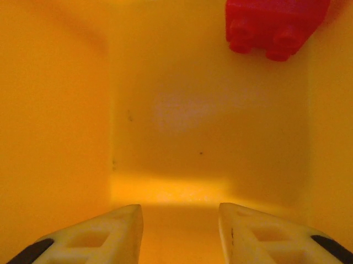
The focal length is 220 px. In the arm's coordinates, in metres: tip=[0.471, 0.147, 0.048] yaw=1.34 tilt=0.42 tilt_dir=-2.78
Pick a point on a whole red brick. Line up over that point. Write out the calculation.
Whole red brick: pixel (273, 28)
Spot straight below the gripper: (192, 190)
Gap right in the image ≈ 0.037 m
Gap up in the image ≈ 0.077 m
Image right, in the arm's axes = (cos(yaw), sin(yaw)) = (cos(1.34), sin(1.34)) = (0.229, 0.973)
Image up, in the arm's axes = (-sin(yaw), cos(yaw)) = (-0.973, 0.229)
Move = gap right · image right + gap up · image up = 0.037 · (0.229, 0.973) + 0.077 · (-0.973, 0.229) = (-0.066, 0.054) m
Target = tip + move = (0.471, 0.147) + (-0.066, 0.054) = (0.405, 0.201) m
Length of the move = √((-0.066)² + 0.054²) = 0.085 m
Lined up already (within 0.02 m)? 0.085 ≥ 0.02, so no
